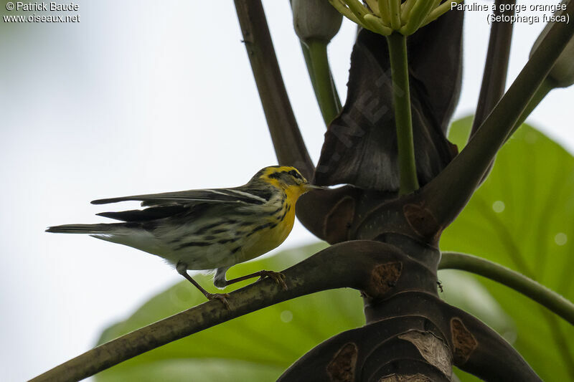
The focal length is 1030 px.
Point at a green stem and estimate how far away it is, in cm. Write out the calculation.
Pixel: (402, 112)
Edges: (395, 32), (410, 193)
Size in pixels = sqrt((410 - 395)^2 + (193 - 32)^2) = 162 px
Actual size: about 7.2 cm
Depth = focal length * actual size / size in pixels = 1030 * 7.2 / 162 = 45.8 cm
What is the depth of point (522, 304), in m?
0.633
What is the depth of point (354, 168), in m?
0.498
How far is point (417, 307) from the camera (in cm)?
45.1
